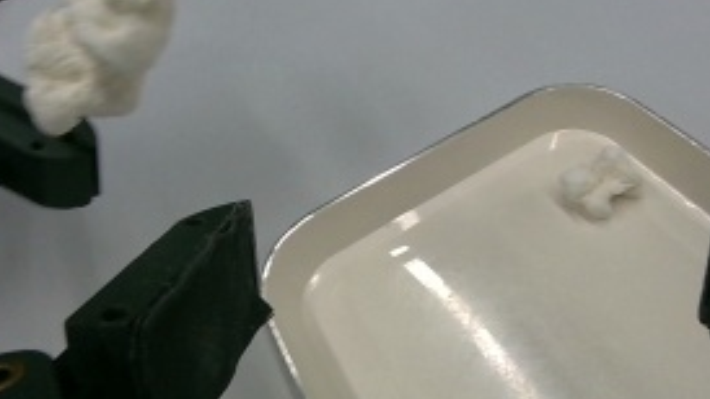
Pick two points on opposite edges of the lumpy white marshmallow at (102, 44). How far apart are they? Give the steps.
Real span ~ 2.6 cm
Opposite edges: (42, 15), (149, 67)
Span in the image = sqrt((149 - 42)**2 + (67 - 15)**2) = 119 px
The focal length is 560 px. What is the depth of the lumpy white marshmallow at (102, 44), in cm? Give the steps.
Distance from the camera = focal length * real span / span in the image = 560 * 2.6 / 119 = 12.2 cm
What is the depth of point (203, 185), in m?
0.24
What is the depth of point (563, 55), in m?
0.26
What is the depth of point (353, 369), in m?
0.17
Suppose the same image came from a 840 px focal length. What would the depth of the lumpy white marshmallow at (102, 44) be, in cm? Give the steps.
Distance from the camera = focal length * real span / span in the image = 840 * 2.6 / 119 = 18.4 cm
